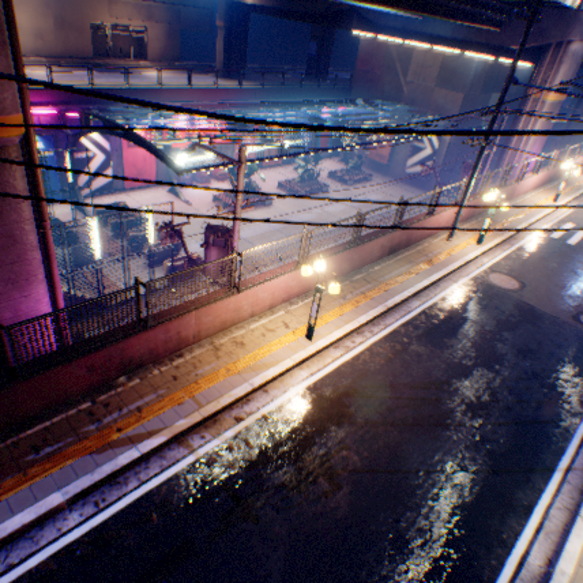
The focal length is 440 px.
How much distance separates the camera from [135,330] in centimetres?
910

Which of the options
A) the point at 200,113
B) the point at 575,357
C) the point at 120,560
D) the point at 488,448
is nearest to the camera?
the point at 200,113

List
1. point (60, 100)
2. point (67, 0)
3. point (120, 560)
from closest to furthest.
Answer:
point (120, 560) → point (60, 100) → point (67, 0)

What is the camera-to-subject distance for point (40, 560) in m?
6.51

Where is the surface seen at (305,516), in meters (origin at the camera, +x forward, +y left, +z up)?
(7.69, -0.25, -4.00)

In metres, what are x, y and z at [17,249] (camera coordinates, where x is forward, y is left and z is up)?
(8.24, 5.23, 0.79)

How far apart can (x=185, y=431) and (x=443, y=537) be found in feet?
16.9

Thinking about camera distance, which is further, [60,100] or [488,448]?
[60,100]

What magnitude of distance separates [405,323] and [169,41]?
51.3 metres

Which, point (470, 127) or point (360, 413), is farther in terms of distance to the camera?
point (470, 127)

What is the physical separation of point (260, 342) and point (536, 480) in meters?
6.76

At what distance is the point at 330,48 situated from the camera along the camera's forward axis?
53.5 metres

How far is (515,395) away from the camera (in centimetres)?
1121

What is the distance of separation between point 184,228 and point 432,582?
25829 millimetres

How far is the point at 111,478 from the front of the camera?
25.3 feet

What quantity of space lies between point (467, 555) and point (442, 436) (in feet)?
8.36

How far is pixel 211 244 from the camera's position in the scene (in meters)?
13.6

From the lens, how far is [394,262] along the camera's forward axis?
16094 millimetres

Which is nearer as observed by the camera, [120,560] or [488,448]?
[120,560]

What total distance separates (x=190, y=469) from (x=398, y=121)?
113ft

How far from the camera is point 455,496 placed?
27.8 ft

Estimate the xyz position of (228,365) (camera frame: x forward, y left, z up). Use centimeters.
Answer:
(1028, 151, -176)

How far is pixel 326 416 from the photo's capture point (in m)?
9.71
